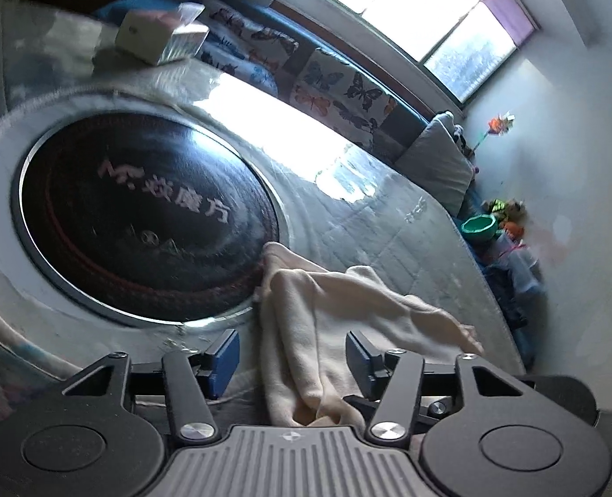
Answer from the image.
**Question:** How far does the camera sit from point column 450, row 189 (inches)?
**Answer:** It's roughly 86.2 in from the lens.

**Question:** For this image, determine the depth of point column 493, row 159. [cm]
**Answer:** Roughly 242.9 cm from the viewpoint.

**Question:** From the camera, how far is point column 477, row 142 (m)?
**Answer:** 2.591 m from the camera.

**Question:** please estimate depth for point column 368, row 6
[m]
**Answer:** Point column 368, row 6 sits about 2.184 m away.

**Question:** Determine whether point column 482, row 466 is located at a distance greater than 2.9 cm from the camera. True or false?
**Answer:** True

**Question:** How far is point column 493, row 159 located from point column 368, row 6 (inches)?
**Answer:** 66.9 in

